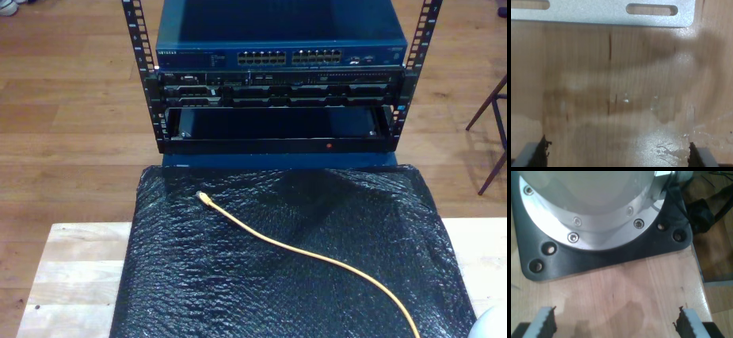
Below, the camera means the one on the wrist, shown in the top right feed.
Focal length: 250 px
Operator: Pixel (582, 133) to the silver slotted metal plate at (587, 4), how far, in mm?
Robot: 82 mm
Operator: How far does the camera sit from the silver slotted metal plate at (587, 4), in mm?
Robot: 150 mm
Operator: Where along the depth axis is pixel (729, 4), counting from the camera, in mm?
Robot: 157 mm
Operator: What's the distance to pixel (601, 121) from the camera position, in mm?
Robot: 167 mm
Operator: Estimate depth: pixel (644, 1). (in mm)
Robot: 151 mm
Operator: Pixel (601, 121) and pixel (644, 1): distance, in mm?
Robot: 80 mm
Operator: Give an estimate of the distance between pixel (645, 46) and pixel (542, 28). (in mm)
Robot: 65 mm
